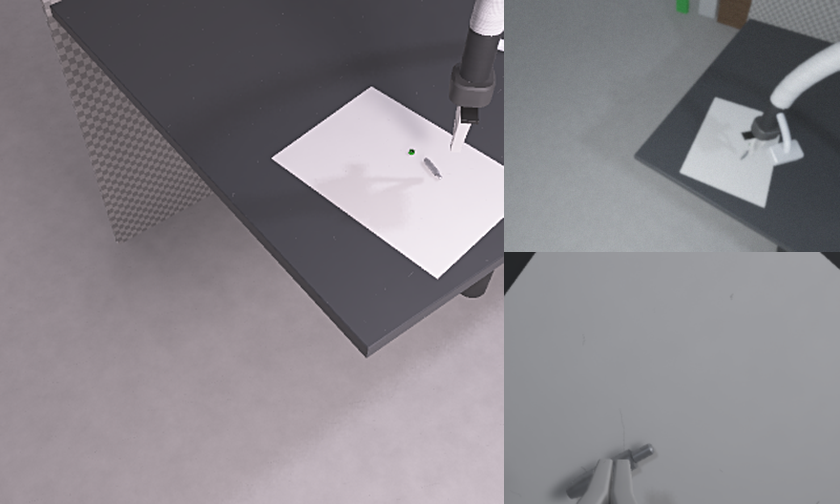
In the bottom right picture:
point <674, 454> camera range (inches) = 8.6
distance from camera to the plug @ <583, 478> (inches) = 8.4
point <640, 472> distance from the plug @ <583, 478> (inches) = 1.1
